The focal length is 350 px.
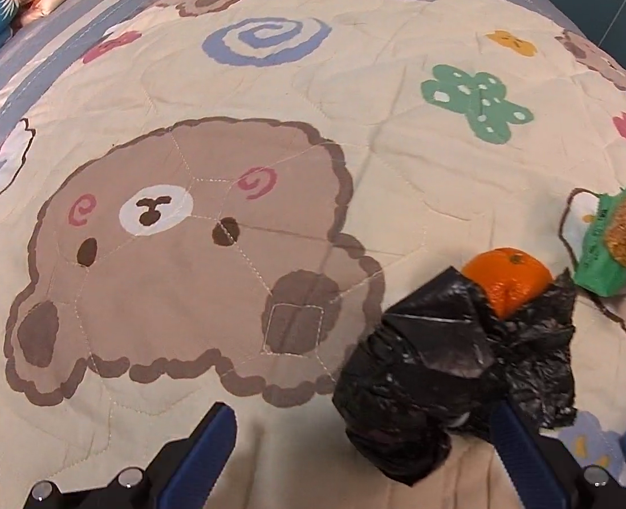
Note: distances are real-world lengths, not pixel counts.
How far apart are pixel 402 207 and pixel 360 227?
2.8 centimetres

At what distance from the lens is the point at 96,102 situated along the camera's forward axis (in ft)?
0.824

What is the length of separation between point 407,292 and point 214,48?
278mm

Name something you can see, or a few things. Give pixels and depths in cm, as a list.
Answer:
- crumpled black plastic bag [454, 373]: 10.7 cm
- orange fruit [512, 277]: 13.8 cm

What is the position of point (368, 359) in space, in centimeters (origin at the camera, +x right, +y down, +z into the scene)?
(1.8, 3.5, 11.4)

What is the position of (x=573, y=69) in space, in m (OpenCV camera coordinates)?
(0.294, -0.243, 0.292)

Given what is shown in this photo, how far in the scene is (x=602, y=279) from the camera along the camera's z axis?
0.491ft

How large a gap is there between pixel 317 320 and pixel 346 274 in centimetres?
2.7

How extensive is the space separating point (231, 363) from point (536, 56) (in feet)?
1.388

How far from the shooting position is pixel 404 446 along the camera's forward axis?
0.106 m

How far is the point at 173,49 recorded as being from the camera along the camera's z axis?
0.283 m

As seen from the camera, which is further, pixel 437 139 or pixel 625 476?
pixel 437 139

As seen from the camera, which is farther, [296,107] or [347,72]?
[347,72]

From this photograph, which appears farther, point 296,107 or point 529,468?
point 296,107

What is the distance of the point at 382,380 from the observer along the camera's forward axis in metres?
0.108

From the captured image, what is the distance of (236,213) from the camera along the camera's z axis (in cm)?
18.9

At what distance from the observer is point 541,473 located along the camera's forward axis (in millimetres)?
61

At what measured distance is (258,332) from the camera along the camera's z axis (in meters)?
0.157
